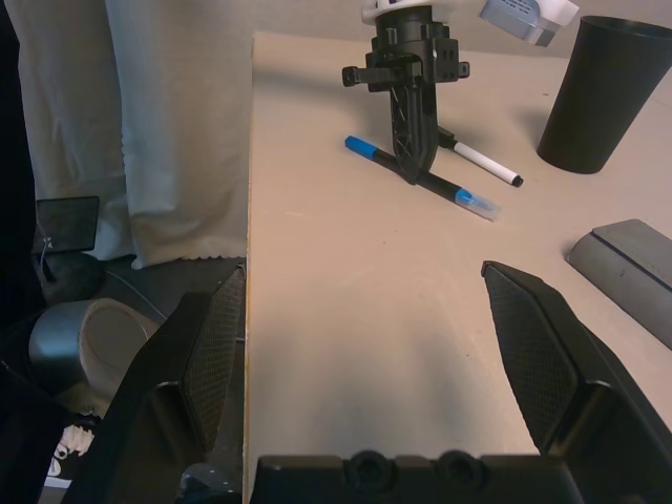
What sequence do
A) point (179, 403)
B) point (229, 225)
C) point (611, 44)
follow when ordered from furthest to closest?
point (229, 225), point (611, 44), point (179, 403)

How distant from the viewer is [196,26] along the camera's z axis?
32.43 inches

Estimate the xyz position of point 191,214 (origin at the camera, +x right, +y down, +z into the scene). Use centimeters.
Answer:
(-37.1, -10.0, 109.9)

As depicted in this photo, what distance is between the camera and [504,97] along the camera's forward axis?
55.4cm

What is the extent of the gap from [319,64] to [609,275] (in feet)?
1.513

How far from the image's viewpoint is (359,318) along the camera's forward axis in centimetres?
23.8

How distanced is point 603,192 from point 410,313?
0.253 metres

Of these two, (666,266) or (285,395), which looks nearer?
(285,395)

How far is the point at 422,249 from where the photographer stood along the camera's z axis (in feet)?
0.948

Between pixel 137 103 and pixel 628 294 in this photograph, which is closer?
pixel 628 294

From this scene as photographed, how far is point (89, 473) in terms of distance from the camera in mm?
62

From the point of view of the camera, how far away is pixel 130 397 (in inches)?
2.88

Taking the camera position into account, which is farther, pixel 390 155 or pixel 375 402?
pixel 390 155

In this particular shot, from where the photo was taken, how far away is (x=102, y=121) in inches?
38.63

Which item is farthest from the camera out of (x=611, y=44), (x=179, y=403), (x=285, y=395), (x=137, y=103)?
(x=137, y=103)

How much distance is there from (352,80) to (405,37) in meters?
0.050

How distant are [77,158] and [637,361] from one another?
117.2cm

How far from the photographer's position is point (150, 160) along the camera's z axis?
980 mm

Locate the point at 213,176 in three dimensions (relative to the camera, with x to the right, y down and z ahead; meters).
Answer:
(-0.299, -0.192, 1.054)

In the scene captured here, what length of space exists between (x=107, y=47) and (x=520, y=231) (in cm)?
95.2

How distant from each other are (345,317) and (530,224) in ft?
0.594

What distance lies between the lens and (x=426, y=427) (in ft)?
0.627

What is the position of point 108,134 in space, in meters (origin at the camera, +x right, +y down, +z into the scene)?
(-0.545, -0.288, 1.004)
